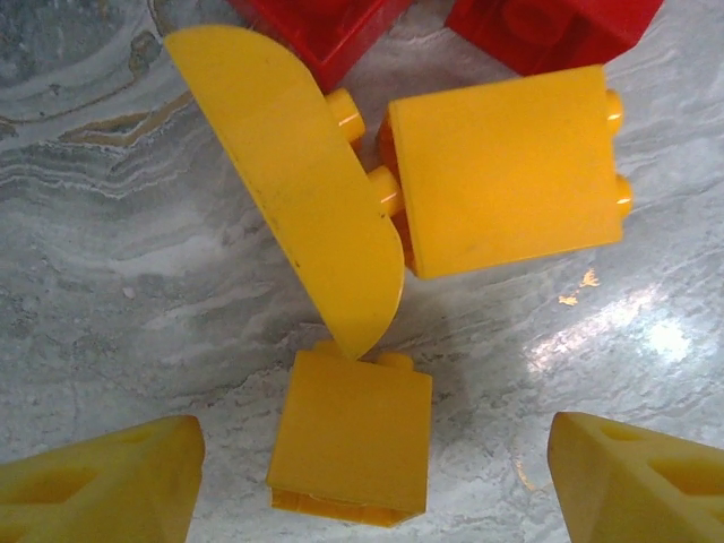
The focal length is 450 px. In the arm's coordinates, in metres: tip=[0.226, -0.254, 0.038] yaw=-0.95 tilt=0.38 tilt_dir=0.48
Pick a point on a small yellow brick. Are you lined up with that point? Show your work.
Small yellow brick: pixel (352, 434)
Where the gripper would land: (373, 437)
Offset right in the image ~ -0.004 m
Offset up in the image ~ 0.001 m
Image right, in the arm's axes = (cos(yaw), sin(yaw)) = (cos(-0.95), sin(-0.95)) = (0.582, -0.813)
Image up, in the arm's axes = (-sin(yaw), cos(yaw)) = (0.813, 0.582)
Move = offset right * image right + offset up * image up = -0.004 * (0.582, -0.813) + 0.001 * (0.813, 0.582) = (-0.002, 0.004) m
Goal = tip + move = (0.226, -0.254) + (-0.002, 0.004) = (0.224, -0.250) m
Length of the move = sqrt((-0.002)**2 + 0.004**2) = 0.004 m
Lined up (within 0.02 m)? 0.004 < 0.02, so yes
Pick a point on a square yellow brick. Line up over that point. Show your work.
Square yellow brick: pixel (503, 170)
Where the gripper would land: (373, 437)
Offset right in the image ~ 0.023 m
Offset up in the image ~ 0.054 m
Image right, in the arm's axes = (cos(yaw), sin(yaw)) = (cos(-0.95), sin(-0.95)) = (0.582, -0.813)
Image up, in the arm's axes = (-sin(yaw), cos(yaw)) = (0.813, 0.582)
Move = offset right * image right + offset up * image up = 0.023 * (0.582, -0.813) + 0.054 * (0.813, 0.582) = (0.057, 0.013) m
Goal = tip + move = (0.226, -0.254) + (0.057, 0.013) = (0.283, -0.241) m
Length of the move = sqrt(0.057**2 + 0.013**2) = 0.058 m
Already lined up (within 0.02 m)? 0.058 >= 0.02, so no
